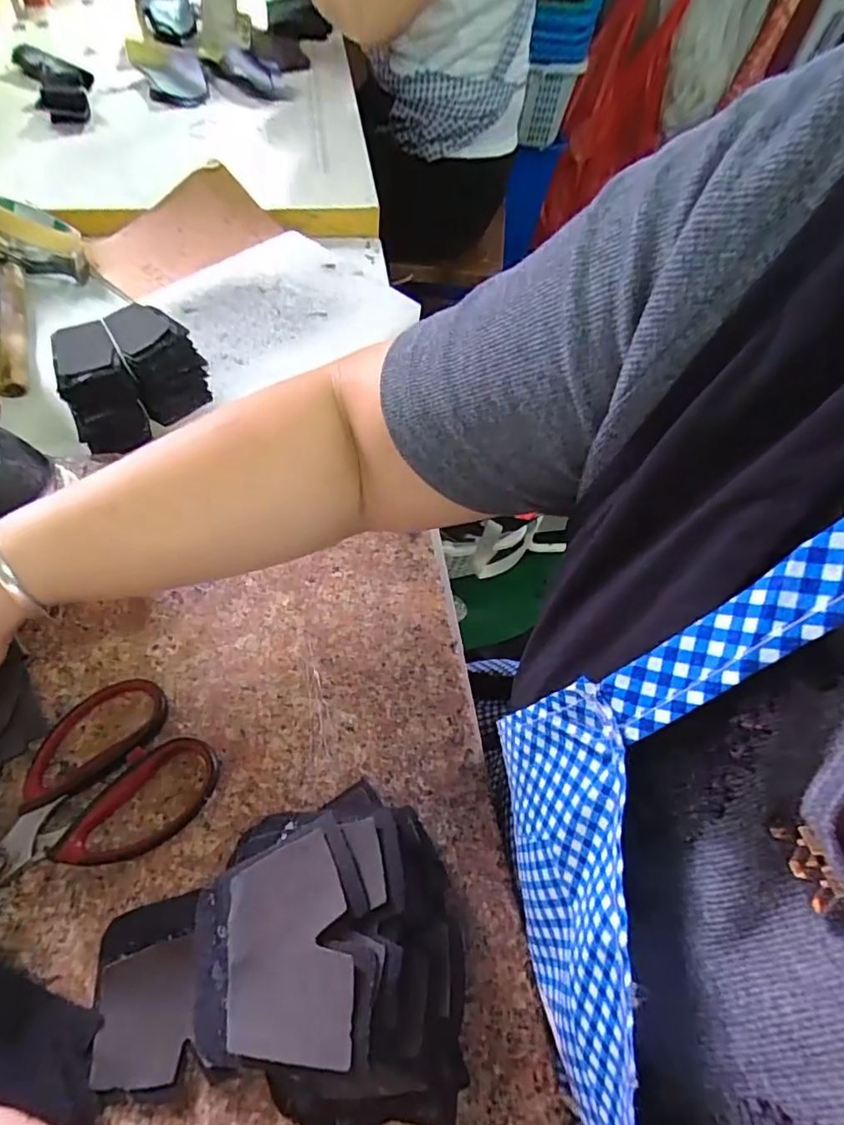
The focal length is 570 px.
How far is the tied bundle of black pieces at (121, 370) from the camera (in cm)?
46.7
